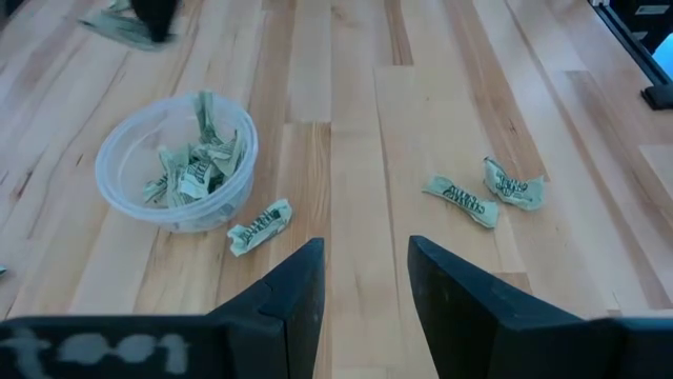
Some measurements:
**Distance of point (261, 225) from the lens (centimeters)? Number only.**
24.6

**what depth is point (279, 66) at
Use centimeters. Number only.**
36.0

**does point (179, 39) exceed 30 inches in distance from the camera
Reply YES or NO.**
NO

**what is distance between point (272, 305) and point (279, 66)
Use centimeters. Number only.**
33.9

